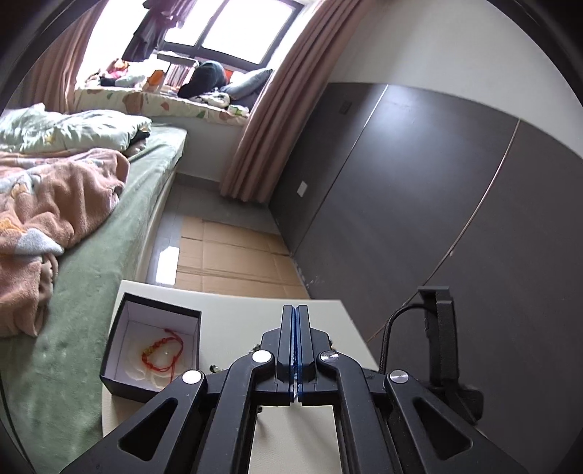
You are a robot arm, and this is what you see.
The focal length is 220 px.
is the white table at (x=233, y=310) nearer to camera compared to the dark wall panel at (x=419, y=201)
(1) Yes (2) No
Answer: (1) Yes
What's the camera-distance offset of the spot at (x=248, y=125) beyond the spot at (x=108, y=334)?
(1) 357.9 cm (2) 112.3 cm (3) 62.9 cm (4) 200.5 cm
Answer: (2) 112.3 cm
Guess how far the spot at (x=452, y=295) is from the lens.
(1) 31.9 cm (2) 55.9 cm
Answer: (2) 55.9 cm
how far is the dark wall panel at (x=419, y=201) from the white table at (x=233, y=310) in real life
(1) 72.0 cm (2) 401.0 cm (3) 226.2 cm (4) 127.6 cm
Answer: (1) 72.0 cm
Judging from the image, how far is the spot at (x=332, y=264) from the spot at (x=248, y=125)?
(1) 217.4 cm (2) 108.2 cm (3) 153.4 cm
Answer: (2) 108.2 cm
